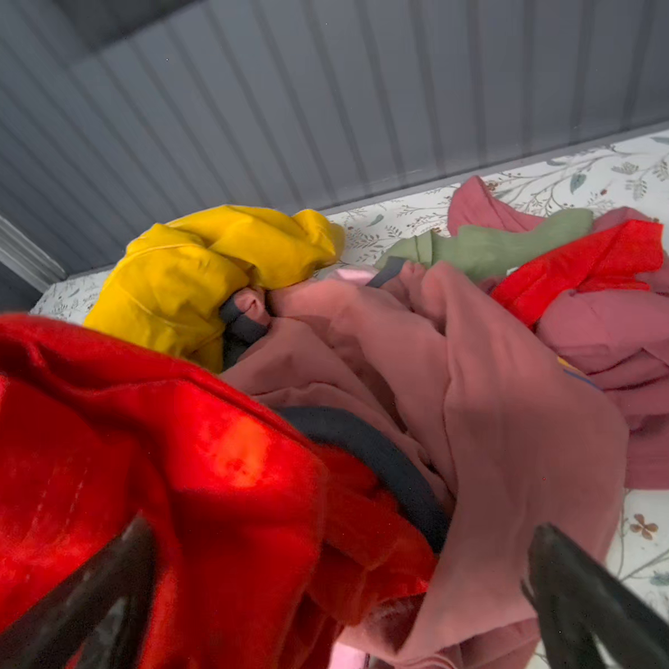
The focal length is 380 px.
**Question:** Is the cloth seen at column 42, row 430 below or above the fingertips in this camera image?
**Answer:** above

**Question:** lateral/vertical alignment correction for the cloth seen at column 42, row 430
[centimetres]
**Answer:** left 6.7, then up 2.9

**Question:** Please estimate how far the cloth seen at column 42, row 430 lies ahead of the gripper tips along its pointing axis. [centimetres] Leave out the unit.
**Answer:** 0.6

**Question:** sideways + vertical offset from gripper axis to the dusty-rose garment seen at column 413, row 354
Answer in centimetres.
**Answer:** right 4.7, then down 3.6

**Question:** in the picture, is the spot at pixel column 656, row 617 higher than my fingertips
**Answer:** no

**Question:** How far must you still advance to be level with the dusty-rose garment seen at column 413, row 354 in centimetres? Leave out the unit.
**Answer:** 14.8

